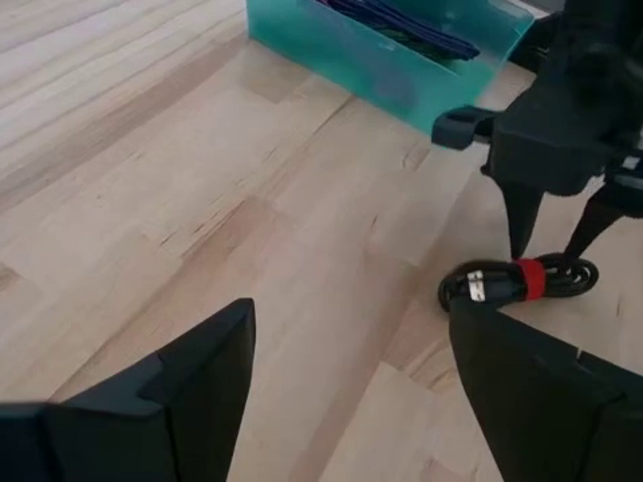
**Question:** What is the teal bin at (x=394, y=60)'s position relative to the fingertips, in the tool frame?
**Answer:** Go 5.5 centimeters to the right, 7.8 centimeters up and 30.9 centimeters forward.

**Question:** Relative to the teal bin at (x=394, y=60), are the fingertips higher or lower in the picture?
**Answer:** The fingertips are lower in the picture.

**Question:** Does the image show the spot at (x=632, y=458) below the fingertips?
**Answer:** Yes.

